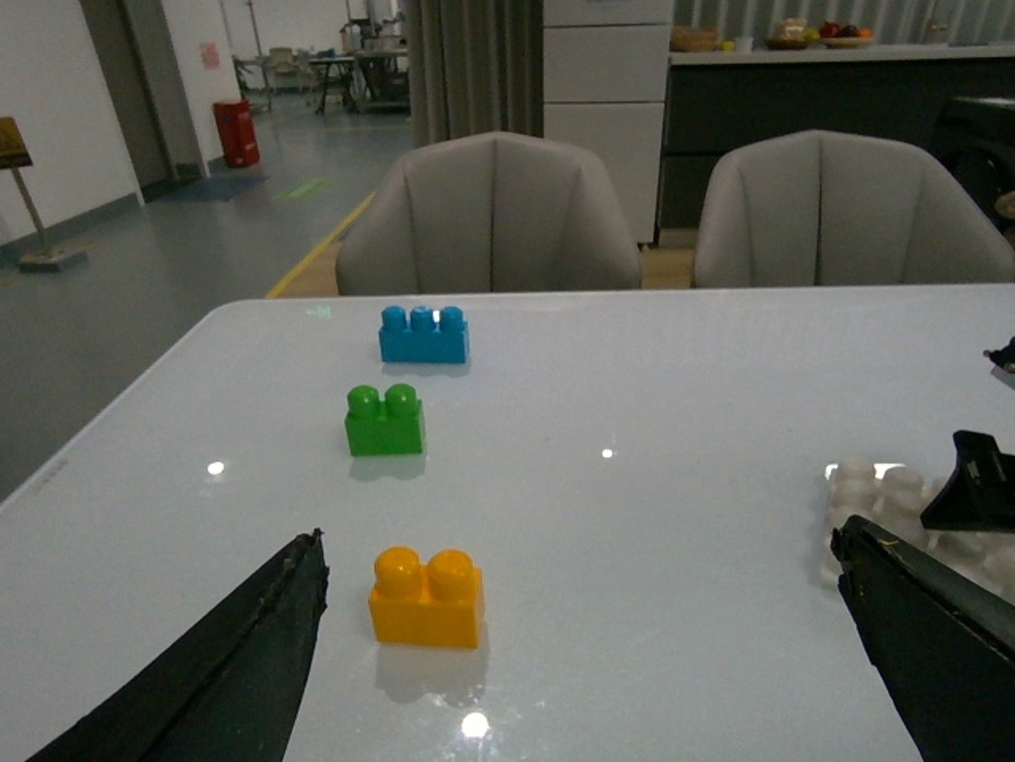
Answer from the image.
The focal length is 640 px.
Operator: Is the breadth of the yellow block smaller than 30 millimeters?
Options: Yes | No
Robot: No
